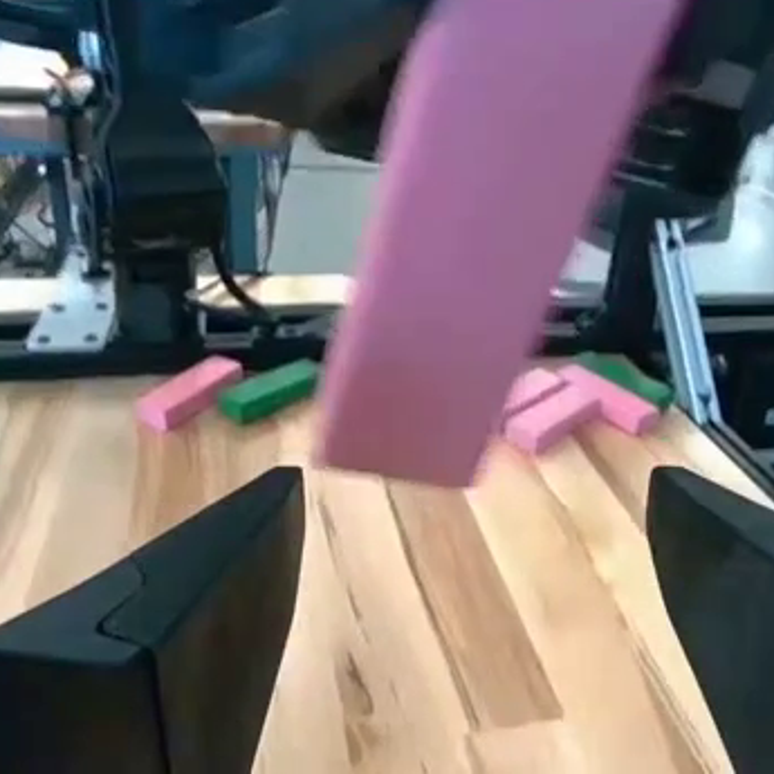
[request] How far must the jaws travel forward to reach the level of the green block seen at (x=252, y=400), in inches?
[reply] 13 inches
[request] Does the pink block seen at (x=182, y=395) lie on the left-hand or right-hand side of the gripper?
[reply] left
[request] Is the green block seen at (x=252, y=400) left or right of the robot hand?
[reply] left
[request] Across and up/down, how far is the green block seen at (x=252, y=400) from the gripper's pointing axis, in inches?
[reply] 5 inches to the left, 5 inches down
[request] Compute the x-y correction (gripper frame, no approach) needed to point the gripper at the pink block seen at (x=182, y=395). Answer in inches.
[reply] 6 inches to the left, 4 inches down
